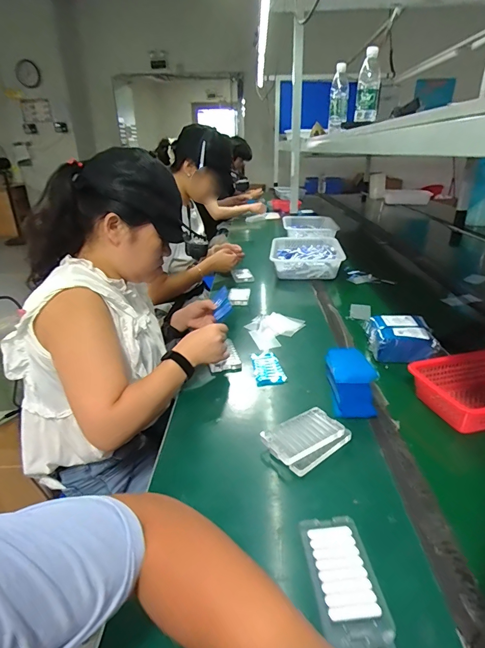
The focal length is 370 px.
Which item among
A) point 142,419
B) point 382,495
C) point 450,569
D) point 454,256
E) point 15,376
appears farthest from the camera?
point 454,256

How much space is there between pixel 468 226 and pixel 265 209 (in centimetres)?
127.0

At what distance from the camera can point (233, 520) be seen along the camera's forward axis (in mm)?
477

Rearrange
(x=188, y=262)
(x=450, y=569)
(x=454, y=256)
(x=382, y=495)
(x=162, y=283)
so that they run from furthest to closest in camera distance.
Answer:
(x=454, y=256) > (x=188, y=262) > (x=162, y=283) > (x=382, y=495) > (x=450, y=569)

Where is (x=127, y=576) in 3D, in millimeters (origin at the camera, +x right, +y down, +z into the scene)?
(-87, 191, 278)

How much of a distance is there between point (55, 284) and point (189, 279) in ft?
2.087

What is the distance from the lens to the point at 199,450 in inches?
23.71

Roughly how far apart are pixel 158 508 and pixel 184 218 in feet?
2.007

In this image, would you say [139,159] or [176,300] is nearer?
[139,159]

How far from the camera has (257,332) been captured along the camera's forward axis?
969 mm

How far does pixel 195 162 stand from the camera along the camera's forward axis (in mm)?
1198

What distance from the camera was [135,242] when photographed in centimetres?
72.6

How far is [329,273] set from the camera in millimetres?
1310

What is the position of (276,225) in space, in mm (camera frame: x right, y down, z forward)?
(256, -731, 2740)

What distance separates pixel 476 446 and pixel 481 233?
1.919 meters

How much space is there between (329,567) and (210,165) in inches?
45.65

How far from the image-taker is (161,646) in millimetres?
348

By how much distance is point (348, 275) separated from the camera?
1.365m

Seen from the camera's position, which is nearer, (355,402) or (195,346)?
(355,402)

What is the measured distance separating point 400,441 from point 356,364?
0.153m

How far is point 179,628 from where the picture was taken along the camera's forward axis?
27.2 cm

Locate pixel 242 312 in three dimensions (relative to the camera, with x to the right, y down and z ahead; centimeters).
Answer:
(0.1, -3.5, 107.7)

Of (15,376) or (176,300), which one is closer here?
(15,376)
